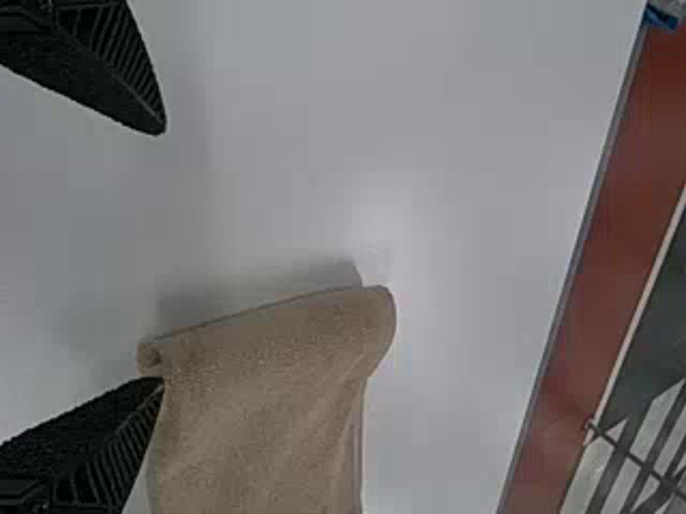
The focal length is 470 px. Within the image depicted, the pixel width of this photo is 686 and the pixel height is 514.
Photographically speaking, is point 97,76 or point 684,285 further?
point 684,285

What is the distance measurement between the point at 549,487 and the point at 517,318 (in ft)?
12.02

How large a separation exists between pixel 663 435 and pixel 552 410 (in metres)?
2.58

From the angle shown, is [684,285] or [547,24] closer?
[547,24]

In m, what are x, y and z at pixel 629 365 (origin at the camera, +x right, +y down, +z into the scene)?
(2.020, 0.765, 3.216)

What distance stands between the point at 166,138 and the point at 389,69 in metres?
0.14

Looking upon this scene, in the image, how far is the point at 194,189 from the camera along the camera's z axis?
10.28 inches

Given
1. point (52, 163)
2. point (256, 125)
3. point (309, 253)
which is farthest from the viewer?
point (309, 253)

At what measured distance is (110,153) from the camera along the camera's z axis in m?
0.23

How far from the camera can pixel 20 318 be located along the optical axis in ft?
0.79

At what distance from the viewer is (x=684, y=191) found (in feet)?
8.46

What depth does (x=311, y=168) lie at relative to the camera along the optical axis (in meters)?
0.29

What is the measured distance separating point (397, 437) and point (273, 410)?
19.6 cm

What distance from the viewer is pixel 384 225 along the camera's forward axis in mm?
348

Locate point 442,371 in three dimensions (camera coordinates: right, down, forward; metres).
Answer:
(0.102, 0.117, 0.472)

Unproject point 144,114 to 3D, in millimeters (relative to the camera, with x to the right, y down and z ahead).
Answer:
(-73, -53, 172)

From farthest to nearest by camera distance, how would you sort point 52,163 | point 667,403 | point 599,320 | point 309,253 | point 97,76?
point 667,403
point 599,320
point 309,253
point 52,163
point 97,76

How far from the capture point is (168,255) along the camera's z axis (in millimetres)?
270

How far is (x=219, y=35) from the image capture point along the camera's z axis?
23.5 centimetres

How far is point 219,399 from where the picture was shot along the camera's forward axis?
282mm

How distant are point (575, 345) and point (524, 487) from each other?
120.6 centimetres

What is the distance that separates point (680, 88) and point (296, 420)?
100.53 inches

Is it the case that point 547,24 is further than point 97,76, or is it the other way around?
point 547,24
